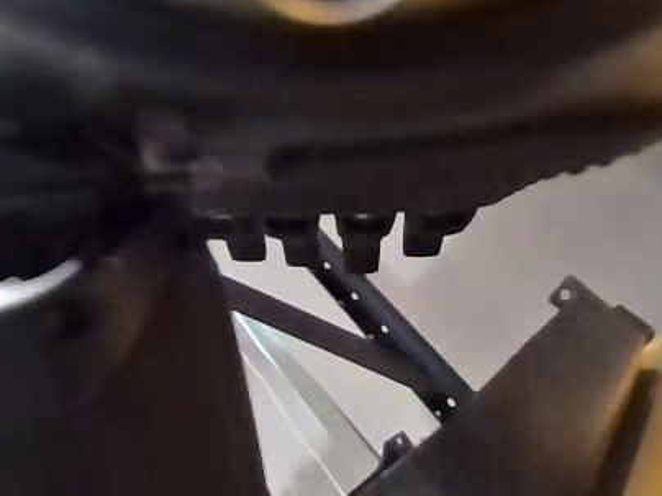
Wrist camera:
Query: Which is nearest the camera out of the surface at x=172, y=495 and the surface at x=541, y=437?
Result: The surface at x=172, y=495.
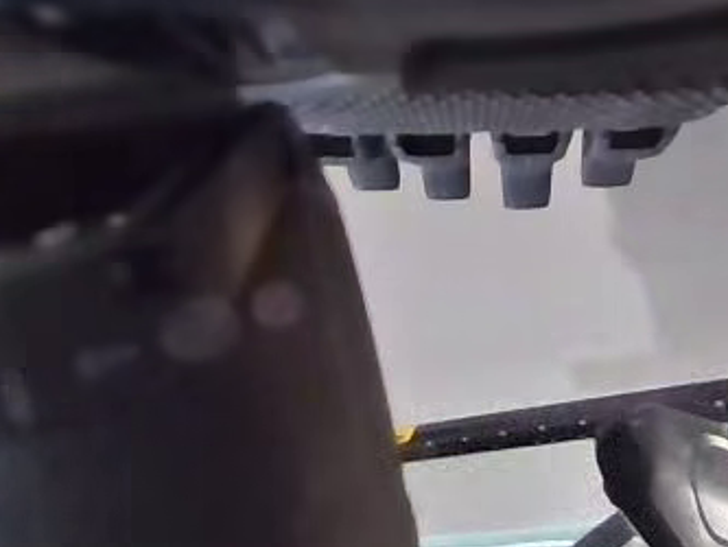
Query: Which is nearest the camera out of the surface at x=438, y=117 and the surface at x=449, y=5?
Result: The surface at x=449, y=5.
